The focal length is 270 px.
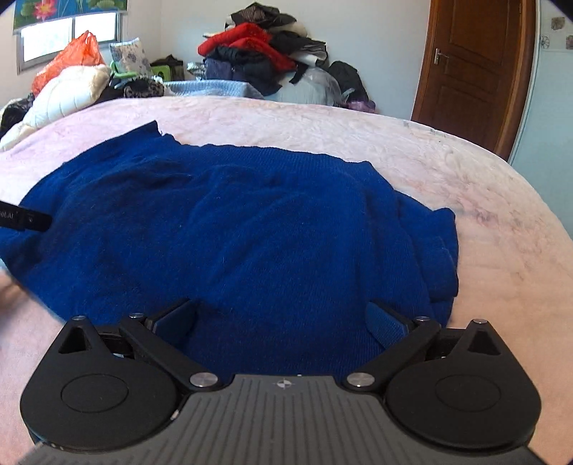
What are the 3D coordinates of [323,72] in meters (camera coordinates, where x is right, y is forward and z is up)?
(0.283, 1.610, 1.164)

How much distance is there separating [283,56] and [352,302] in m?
1.881

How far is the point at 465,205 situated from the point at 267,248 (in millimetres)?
247

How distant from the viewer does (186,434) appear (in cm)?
3.7

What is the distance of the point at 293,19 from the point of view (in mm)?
1563

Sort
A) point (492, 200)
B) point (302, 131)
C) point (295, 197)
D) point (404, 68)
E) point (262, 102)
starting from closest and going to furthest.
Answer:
point (295, 197) < point (492, 200) < point (302, 131) < point (262, 102) < point (404, 68)

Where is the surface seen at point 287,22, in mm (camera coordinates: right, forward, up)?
(27, 1514, 1611)

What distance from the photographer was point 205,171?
0.773 feet

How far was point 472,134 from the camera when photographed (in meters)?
1.747

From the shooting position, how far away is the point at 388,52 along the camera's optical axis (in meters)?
1.650

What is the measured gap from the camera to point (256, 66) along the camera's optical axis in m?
1.436

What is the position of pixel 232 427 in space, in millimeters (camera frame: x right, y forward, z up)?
(-10, 41, -36)

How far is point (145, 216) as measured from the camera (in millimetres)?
186

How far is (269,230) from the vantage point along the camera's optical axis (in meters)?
0.178

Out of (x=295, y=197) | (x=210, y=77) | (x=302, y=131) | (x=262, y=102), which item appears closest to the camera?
(x=295, y=197)

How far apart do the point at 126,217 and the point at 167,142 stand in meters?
0.170

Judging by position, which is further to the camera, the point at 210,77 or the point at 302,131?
the point at 210,77

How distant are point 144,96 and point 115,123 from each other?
337 mm

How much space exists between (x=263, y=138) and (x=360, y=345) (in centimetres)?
32.1

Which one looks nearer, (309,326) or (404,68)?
(309,326)

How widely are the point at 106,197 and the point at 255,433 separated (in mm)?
221

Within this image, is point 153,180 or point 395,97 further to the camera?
point 395,97

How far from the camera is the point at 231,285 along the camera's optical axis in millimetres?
146
